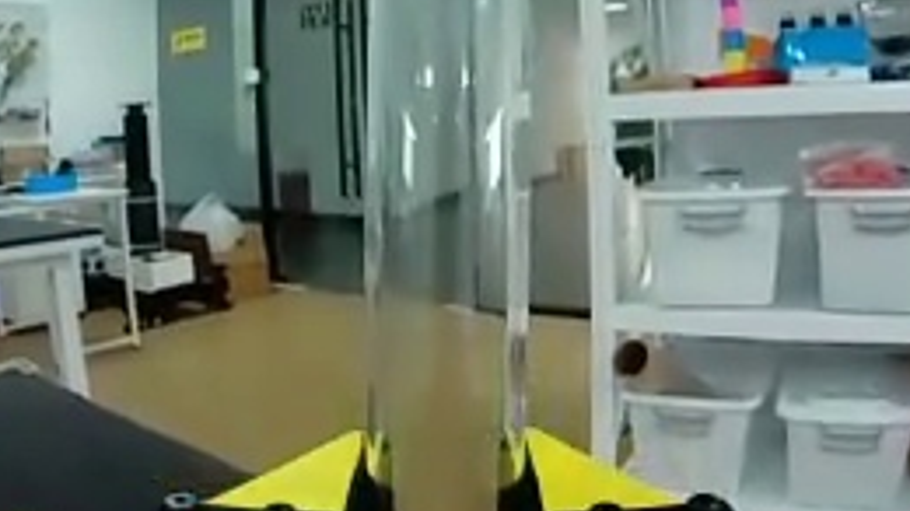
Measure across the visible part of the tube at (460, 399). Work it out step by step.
Actual size ≈ 2.0 cm
Endpoints: (369, 399), (523, 399)
Size in the image = 523 - 369 = 154 px
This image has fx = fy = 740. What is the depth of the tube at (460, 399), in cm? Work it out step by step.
Depth = focal length · actual size / size in the image = 740 · 2.0 / 154 = 9.6 cm
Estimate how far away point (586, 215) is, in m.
3.44
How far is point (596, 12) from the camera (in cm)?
143.0
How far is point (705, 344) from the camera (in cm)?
164.2
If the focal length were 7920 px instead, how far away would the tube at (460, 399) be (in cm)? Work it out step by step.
Depth = focal length · actual size / size in the image = 7920 · 2.0 / 154 = 102.9 cm
